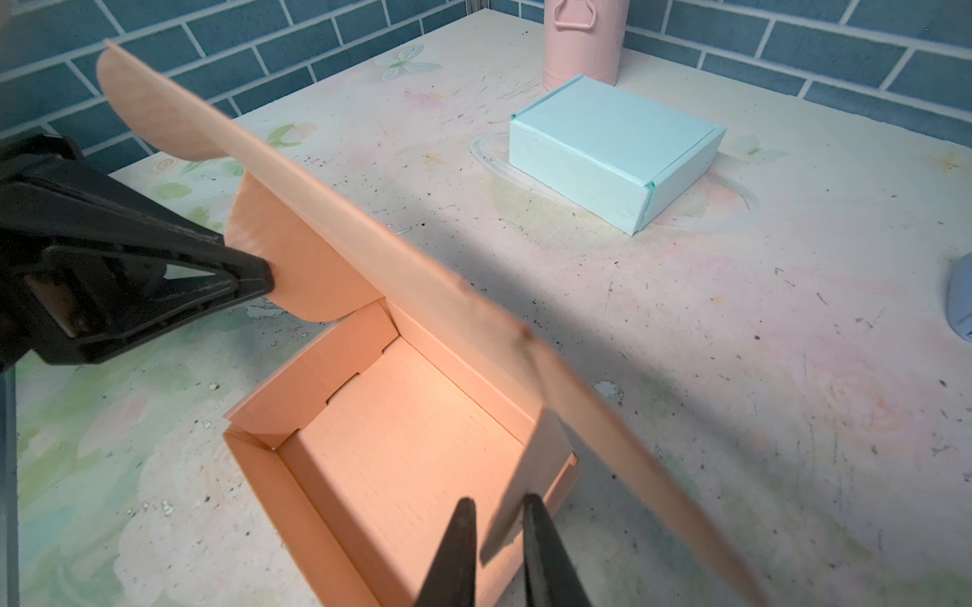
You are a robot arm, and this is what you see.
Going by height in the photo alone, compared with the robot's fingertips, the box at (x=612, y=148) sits higher.
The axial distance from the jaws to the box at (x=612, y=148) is 24.5 centimeters.
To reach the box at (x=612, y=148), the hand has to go right.
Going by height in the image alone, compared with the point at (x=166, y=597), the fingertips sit higher.
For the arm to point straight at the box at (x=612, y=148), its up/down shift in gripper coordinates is 7.7 centimeters up.
